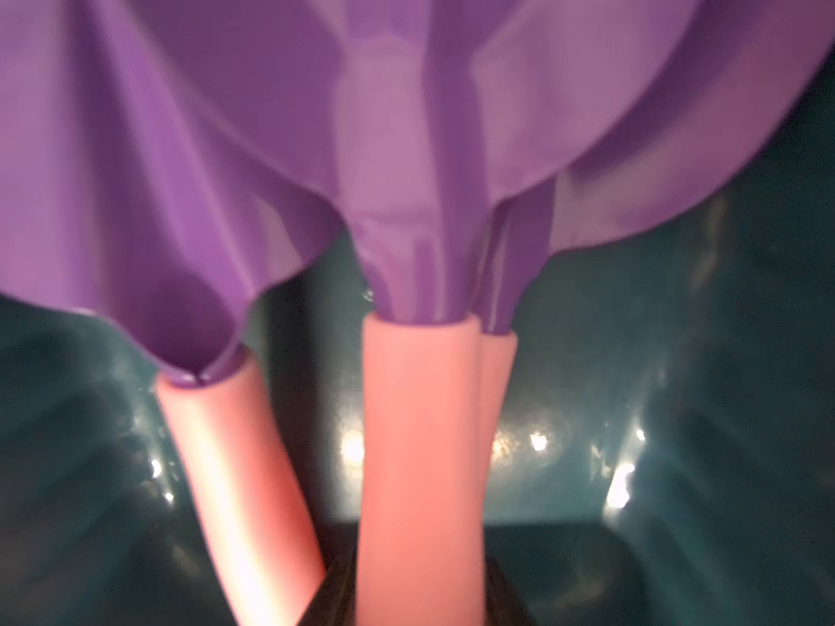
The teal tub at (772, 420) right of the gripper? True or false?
True.
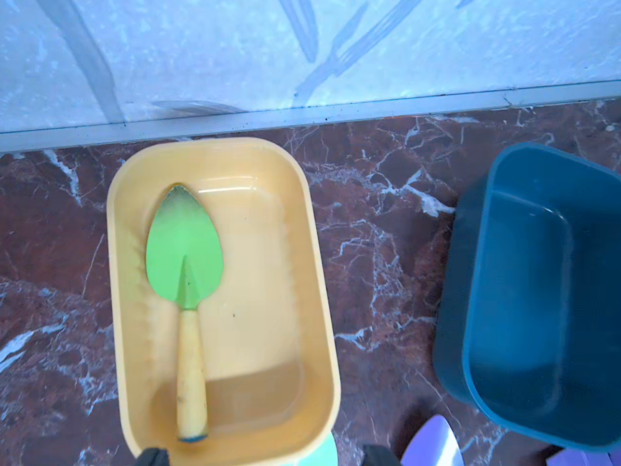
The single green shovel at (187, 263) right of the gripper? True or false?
False.
